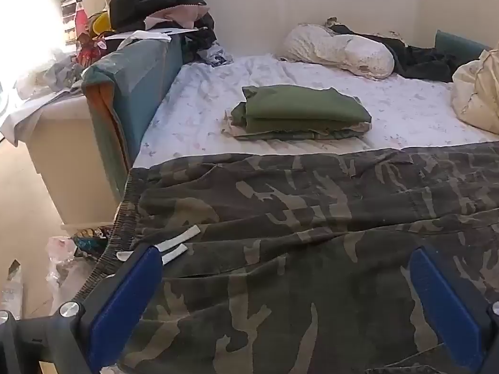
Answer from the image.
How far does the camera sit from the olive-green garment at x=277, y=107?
58.9 cm
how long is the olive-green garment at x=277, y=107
28.8 cm
